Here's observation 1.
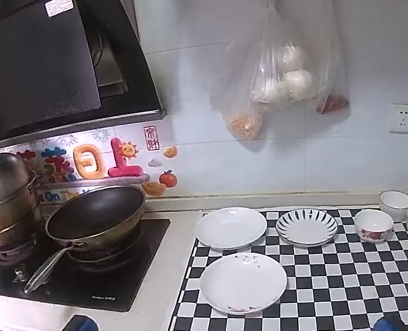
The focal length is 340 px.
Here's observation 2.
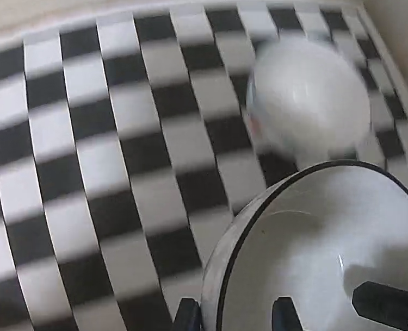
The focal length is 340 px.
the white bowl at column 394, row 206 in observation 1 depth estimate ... 899 mm
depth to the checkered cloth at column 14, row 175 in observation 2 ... 271 mm
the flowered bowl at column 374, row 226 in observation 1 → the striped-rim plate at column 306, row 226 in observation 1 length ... 209 mm
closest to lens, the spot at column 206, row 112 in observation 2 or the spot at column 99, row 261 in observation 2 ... the spot at column 99, row 261 in observation 2
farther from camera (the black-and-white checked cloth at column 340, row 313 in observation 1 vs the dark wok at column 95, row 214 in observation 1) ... the dark wok
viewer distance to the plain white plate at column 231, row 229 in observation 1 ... 1016 mm
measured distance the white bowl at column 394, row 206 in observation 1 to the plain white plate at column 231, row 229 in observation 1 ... 518 mm
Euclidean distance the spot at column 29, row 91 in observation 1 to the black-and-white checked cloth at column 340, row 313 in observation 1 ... 975 mm
